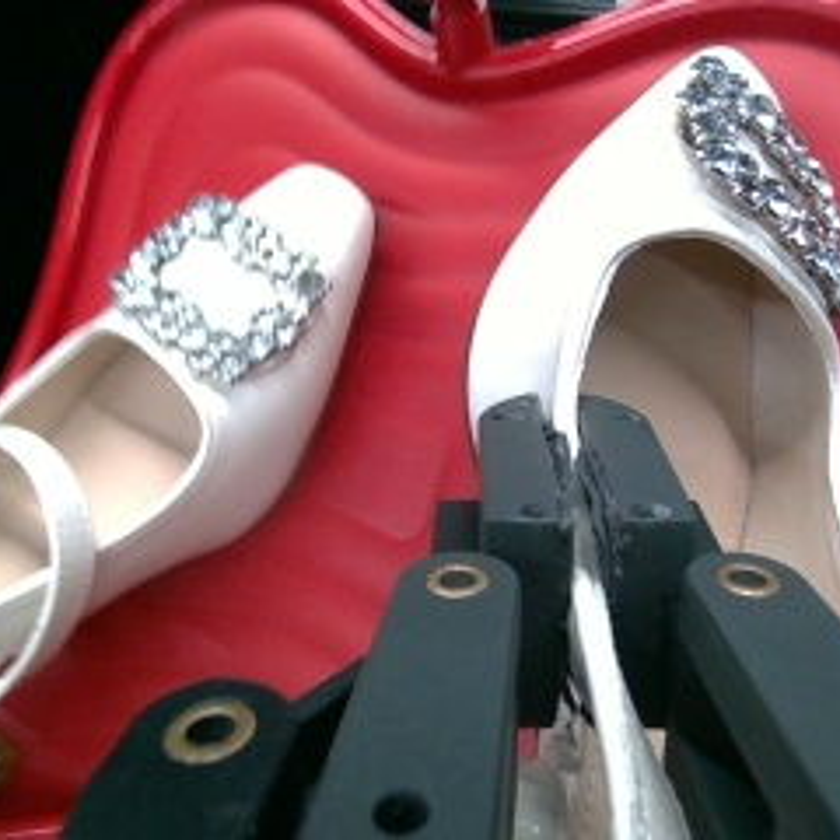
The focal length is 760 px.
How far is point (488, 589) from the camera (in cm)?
7.3
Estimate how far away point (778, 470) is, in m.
0.16
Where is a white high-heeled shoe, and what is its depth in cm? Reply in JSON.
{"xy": [124, 463], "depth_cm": 22.2}
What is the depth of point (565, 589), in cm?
8.3
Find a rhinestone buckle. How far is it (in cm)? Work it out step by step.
Pixel: (222, 348)
Edge pixels: (169, 348), (272, 228)
Apparent size = √((272 - 169)² + (348 - 228)²) = 158 px
Real size ≈ 4.1 cm
Distance = focal length × real size / apparent size = 760 × 4.1 / 158 = 19.7 cm
